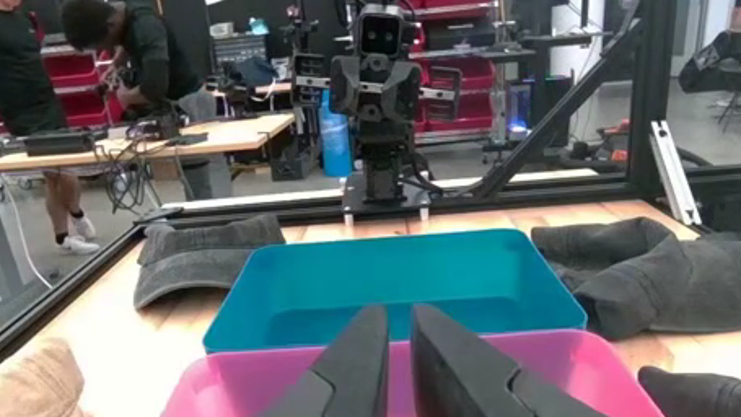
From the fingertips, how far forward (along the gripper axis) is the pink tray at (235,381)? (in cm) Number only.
19.8
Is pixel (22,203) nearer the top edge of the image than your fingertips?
yes
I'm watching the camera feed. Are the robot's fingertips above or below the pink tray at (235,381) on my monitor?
above
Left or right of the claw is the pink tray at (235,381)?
left
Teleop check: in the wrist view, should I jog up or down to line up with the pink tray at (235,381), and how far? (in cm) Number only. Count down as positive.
15.1
